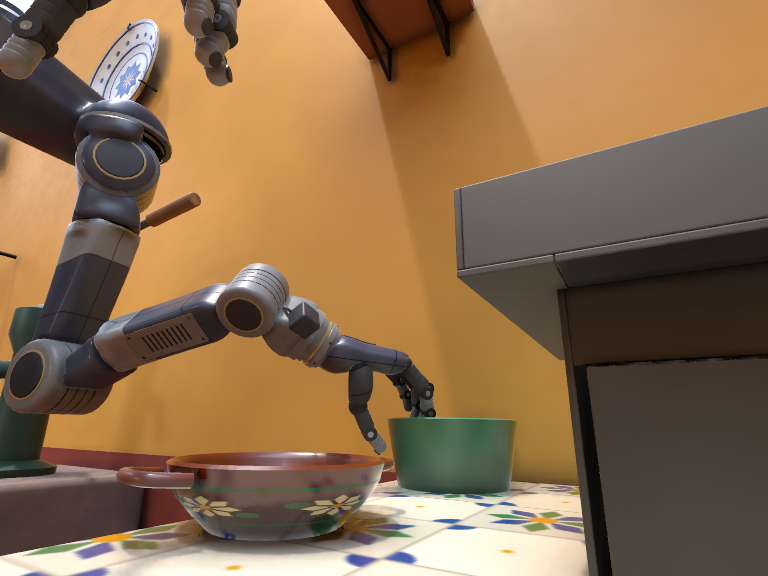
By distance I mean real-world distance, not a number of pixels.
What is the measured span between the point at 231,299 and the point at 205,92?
1.193 m

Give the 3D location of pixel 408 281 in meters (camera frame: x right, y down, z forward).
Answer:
(0.045, -0.012, 0.801)

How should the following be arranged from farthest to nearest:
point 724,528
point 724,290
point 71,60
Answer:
1. point 71,60
2. point 724,290
3. point 724,528

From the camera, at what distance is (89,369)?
1.694ft

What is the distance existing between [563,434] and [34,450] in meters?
1.088

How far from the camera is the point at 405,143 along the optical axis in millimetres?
898

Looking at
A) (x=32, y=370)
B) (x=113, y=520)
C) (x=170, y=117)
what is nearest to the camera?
(x=32, y=370)

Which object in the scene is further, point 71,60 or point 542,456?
point 71,60

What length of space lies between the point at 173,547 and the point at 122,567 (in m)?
0.040

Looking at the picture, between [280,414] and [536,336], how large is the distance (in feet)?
2.148

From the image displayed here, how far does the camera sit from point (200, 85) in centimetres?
141.2

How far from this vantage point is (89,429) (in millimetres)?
1191

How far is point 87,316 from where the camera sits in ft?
1.915

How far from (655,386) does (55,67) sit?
0.795 meters

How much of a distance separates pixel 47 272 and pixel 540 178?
1.933 metres

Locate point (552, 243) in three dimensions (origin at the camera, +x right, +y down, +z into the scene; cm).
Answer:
(7.6, -2.0, 19.4)

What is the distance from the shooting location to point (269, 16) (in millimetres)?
1312

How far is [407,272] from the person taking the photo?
0.808m

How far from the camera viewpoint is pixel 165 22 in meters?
1.696

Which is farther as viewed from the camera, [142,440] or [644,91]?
[142,440]

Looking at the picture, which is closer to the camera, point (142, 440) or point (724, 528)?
point (724, 528)

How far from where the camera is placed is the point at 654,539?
175 millimetres

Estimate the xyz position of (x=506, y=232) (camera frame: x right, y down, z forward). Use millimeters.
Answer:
(59, -27, 207)
